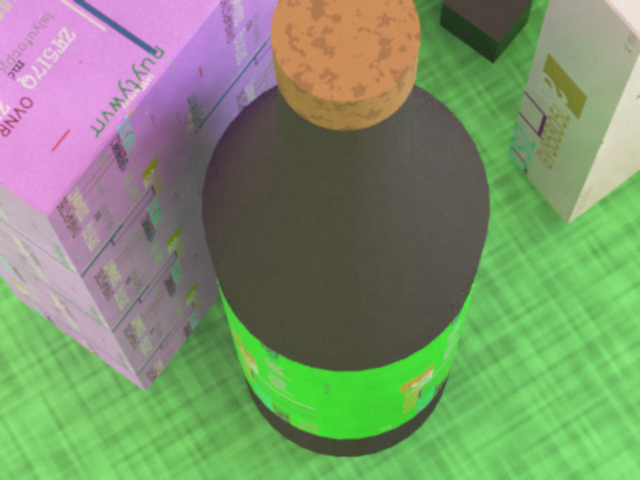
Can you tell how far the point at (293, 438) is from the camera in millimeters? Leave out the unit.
621
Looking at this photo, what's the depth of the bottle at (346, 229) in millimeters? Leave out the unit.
416
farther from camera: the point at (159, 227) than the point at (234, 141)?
Yes.
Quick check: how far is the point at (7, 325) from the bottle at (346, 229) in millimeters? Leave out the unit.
262
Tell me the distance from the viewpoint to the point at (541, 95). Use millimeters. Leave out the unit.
584
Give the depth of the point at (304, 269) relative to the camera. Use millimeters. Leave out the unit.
430
